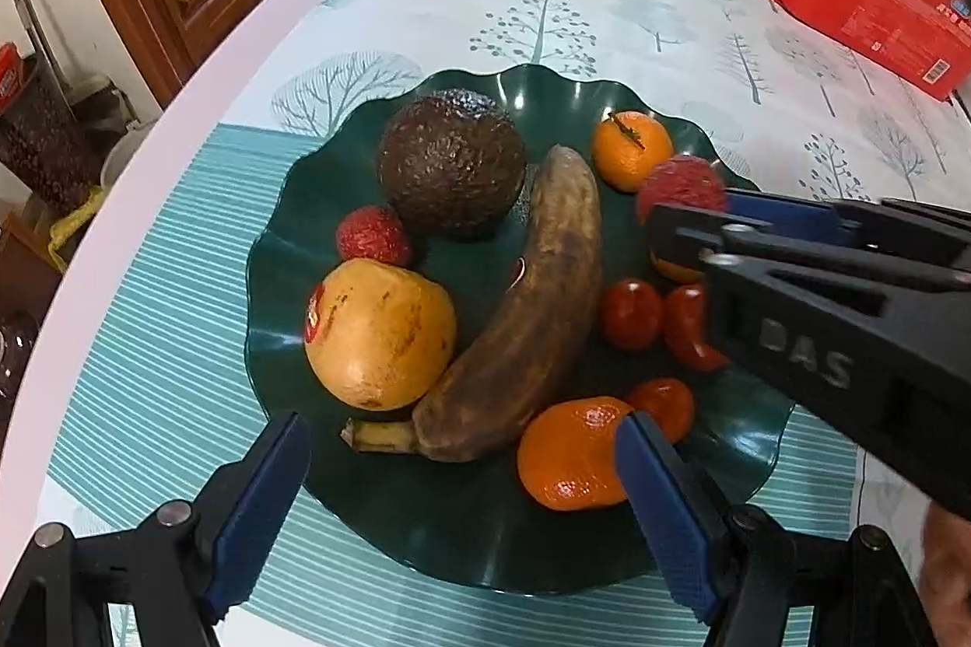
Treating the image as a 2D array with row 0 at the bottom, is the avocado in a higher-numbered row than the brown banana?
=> Yes
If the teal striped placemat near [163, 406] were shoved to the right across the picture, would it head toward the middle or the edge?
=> The middle
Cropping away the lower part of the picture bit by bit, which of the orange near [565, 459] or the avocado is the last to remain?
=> The avocado
